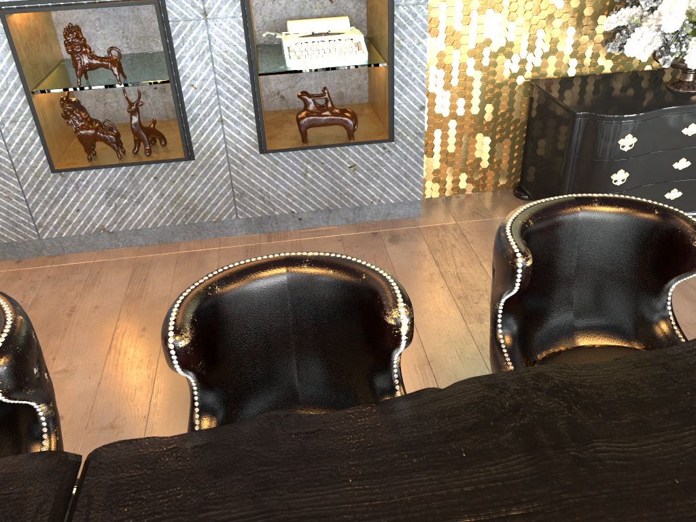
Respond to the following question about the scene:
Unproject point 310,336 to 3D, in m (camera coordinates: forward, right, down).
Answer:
(1.36, -0.08, 0.18)

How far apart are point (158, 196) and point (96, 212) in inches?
13.9

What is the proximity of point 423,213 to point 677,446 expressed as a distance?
2.75 metres

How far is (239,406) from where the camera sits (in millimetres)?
1349

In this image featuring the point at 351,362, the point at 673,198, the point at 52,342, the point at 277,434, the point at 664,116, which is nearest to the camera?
the point at 277,434

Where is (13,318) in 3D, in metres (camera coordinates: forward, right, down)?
(1.18, -0.66, 0.12)

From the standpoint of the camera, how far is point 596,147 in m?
3.12

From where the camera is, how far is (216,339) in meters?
1.27

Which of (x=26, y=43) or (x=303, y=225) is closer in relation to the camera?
(x=26, y=43)

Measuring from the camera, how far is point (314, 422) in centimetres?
115

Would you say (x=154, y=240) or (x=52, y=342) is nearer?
(x=52, y=342)

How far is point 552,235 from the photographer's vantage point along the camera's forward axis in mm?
1477

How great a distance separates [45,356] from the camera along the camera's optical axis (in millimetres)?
2745

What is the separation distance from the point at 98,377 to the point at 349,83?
2.27m

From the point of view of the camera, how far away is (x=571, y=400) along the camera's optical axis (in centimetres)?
117

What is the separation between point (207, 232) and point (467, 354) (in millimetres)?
1737

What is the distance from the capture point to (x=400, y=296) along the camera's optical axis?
3.91 feet

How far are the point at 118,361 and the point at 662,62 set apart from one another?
2.94 m

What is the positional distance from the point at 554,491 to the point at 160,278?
2.64 meters

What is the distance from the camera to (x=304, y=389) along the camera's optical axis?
140 centimetres

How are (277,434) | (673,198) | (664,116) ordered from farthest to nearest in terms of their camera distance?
(673,198) > (664,116) > (277,434)

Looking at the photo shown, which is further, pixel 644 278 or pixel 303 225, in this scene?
pixel 303 225

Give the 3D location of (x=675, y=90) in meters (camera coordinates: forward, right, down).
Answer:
(3.28, 1.78, -0.89)
